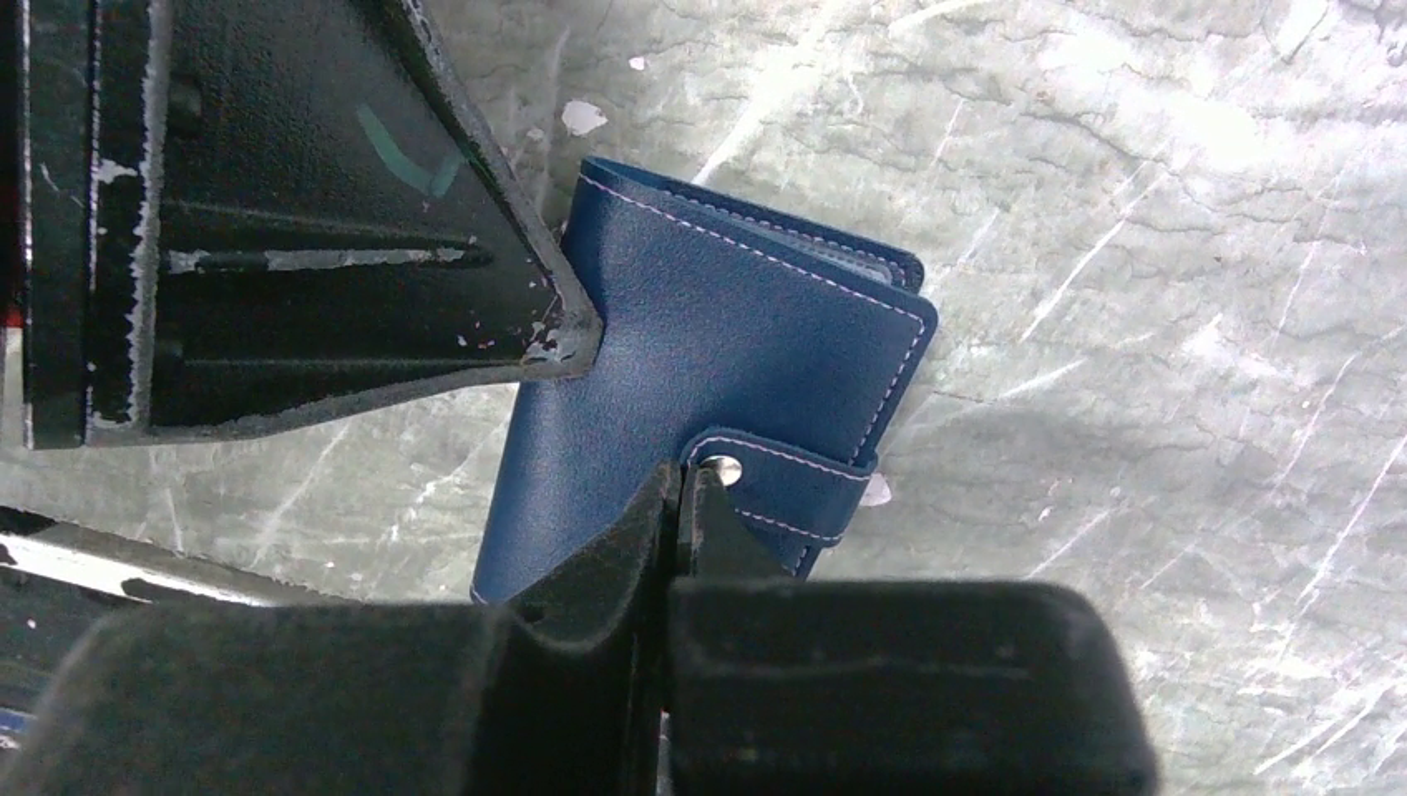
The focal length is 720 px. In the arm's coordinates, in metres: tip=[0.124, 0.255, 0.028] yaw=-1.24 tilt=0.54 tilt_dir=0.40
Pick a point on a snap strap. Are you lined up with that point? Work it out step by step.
Snap strap: pixel (798, 488)
Where the gripper would land: (697, 440)
Gap right in the picture ≈ 0.024 m
Gap up in the picture ≈ -0.005 m
Picture right, in the arm's axes = (cos(yaw), sin(yaw)) = (cos(-1.24), sin(-1.24)) = (0.325, -0.946)
Picture up, in the arm's axes = (-sin(yaw), cos(yaw)) = (0.946, 0.325)
Move = gap right × picture right + gap up × picture up = 0.024 × (0.325, -0.946) + (-0.005) × (0.946, 0.325) = (0.003, -0.024) m
Target = tip + move = (0.124, 0.255) + (0.003, -0.024) = (0.127, 0.231) m
Length of the move = √(0.003² + (-0.024)²) = 0.024 m
Lined up (within 0.02 m)? 0.024 ≥ 0.02, so no
